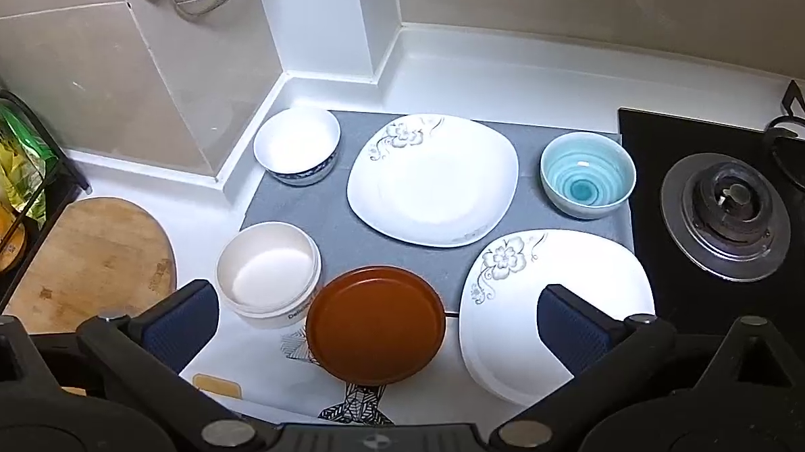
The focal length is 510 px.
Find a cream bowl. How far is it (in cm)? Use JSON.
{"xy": [269, 275], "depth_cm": 58.3}
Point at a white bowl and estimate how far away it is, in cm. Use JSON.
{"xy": [298, 146], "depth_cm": 66.2}
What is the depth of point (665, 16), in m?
0.657
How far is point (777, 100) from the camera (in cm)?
65.3
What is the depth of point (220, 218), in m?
0.672
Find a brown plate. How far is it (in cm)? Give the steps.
Position in the image: (375, 324)
Opposite edges: (306, 325), (444, 325)
Apparent size = 444 - 306 = 138 px
Real size ≈ 15.0 cm
Depth = focal length · real size / apparent size = 510 · 15.0 / 138 = 55.4 cm
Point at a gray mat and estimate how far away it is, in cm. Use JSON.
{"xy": [344, 237], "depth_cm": 62.2}
